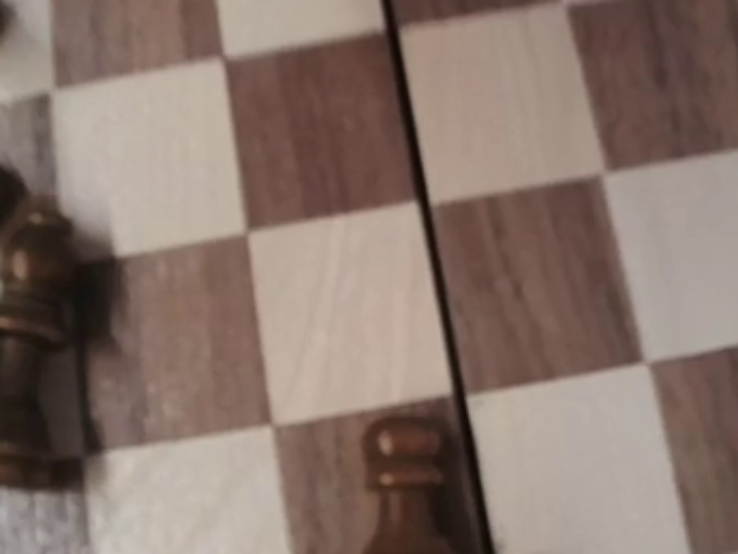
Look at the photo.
Question: What is the depth value of the spot at pixel <54, 452>? Give it in inches.
Answer: Its depth is about 6.5 in.

Question: From this vantage point, how far off is the spot at pixel <736, 349>? Give it in inches.
Answer: Close to 6.4 in.

Question: How much distance separates the camera from the spot at pixel <332, 552>? Give it in inches.
Answer: About 6.3 in.

Question: Guess how far the spot at pixel <570, 191> is from the lens. Give it in inches.
Answer: Approximately 6.7 in.

Question: How far is the spot at pixel <602, 493> from me, looking through this camera? Give it in inches.
Answer: I'd say 6.3 in.

Question: I'd like the distance from the camera to the spot at pixel <240, 531>. Give it in inches.
Answer: It's 6.4 in away.

